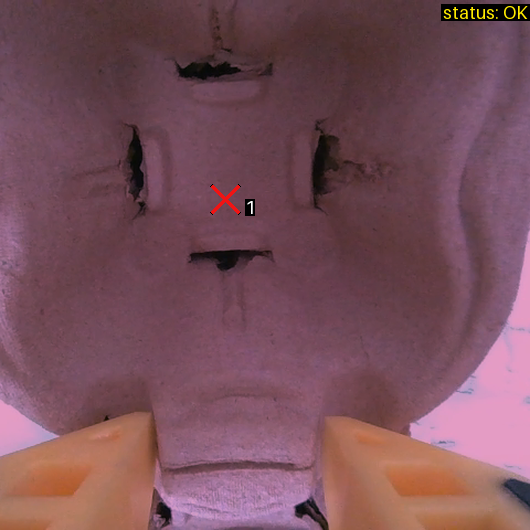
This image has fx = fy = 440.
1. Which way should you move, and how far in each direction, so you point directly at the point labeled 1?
That's 0.1 in to the left and 1.6 in up.
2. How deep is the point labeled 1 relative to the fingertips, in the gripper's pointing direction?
Roughly 1.6 in.
